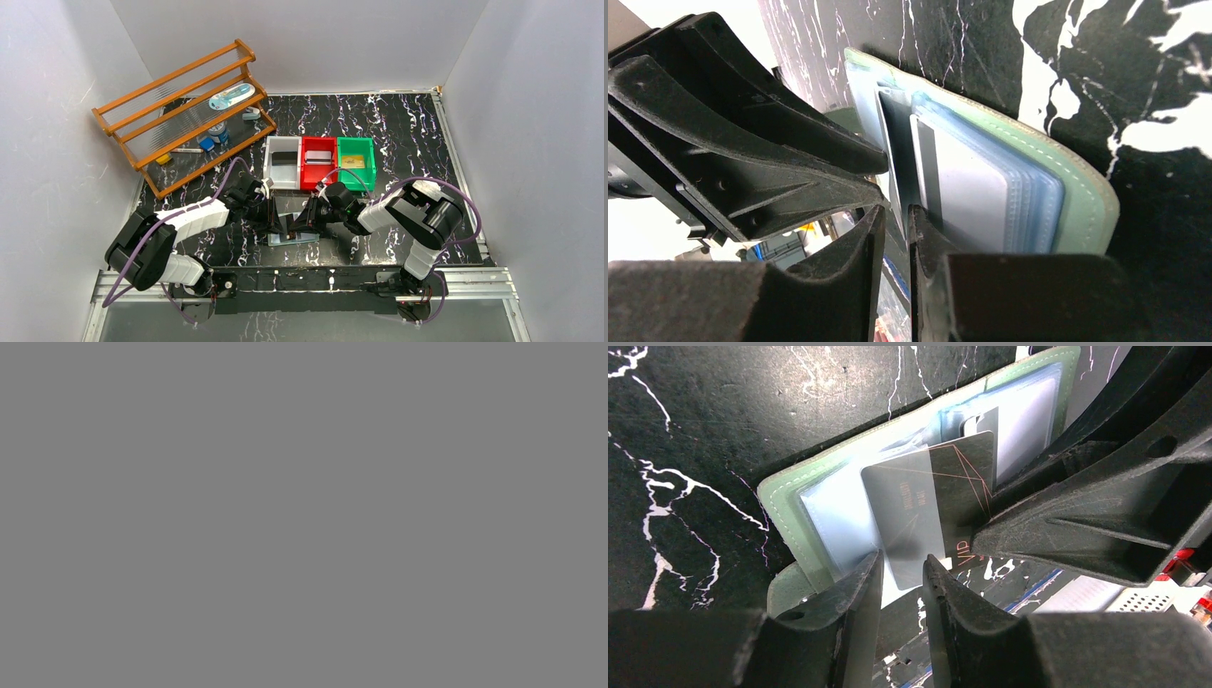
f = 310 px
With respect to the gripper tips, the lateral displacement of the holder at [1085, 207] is 0.05 m to the right.
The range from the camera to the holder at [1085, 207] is 0.07 m.
